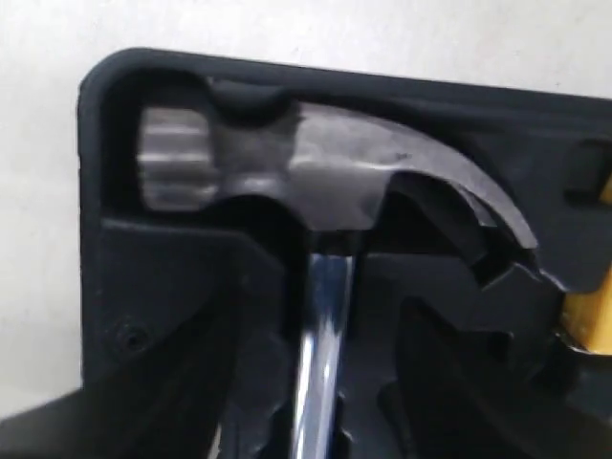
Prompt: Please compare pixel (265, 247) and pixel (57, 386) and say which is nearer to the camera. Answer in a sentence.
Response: That's pixel (265, 247).

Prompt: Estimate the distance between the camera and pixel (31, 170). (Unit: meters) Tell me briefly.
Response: Roughly 0.123 meters from the viewpoint.

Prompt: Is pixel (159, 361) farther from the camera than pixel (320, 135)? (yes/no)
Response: no

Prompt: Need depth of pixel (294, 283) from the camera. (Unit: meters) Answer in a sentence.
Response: It's roughly 0.120 meters from the lens.

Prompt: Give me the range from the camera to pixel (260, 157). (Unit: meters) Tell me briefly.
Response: About 0.107 meters.

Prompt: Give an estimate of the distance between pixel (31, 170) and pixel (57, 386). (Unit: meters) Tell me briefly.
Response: Just about 0.066 meters.

